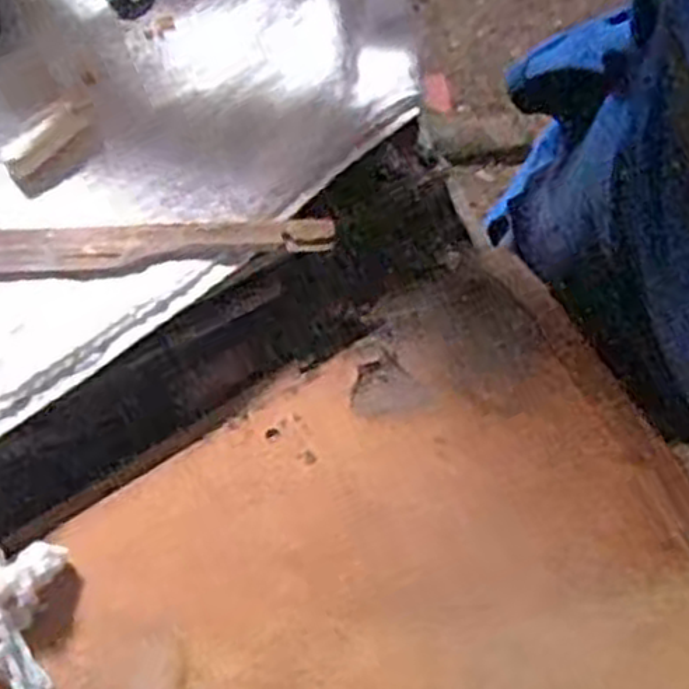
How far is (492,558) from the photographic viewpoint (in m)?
0.53

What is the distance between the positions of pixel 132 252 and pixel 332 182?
116 millimetres

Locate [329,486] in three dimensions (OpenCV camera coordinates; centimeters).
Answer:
(-0.8, 7.6, 53.2)

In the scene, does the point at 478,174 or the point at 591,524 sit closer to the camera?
the point at 591,524

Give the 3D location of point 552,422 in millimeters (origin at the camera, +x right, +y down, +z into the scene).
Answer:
(113, 42, 548)

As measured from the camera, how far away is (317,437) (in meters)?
0.54

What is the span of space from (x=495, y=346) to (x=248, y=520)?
165 millimetres

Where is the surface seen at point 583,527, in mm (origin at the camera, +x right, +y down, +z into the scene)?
(127, 97, 534)

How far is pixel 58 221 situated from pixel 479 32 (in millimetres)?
1175

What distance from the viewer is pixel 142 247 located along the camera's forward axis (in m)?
0.53

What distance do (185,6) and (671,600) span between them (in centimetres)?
42.4

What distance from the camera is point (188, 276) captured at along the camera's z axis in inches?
20.88

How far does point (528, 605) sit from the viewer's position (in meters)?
0.52

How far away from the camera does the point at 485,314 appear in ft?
1.85

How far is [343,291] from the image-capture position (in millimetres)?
565

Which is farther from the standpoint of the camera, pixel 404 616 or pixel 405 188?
pixel 405 188

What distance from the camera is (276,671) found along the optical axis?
50.6 cm

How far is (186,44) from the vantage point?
1.893 ft

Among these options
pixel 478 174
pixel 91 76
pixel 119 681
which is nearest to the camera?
pixel 119 681

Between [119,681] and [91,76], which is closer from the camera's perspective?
[119,681]

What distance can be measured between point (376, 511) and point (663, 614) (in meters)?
0.16

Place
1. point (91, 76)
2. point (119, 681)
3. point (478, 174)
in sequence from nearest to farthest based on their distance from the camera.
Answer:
point (119, 681) → point (91, 76) → point (478, 174)

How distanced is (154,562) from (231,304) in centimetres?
14.5
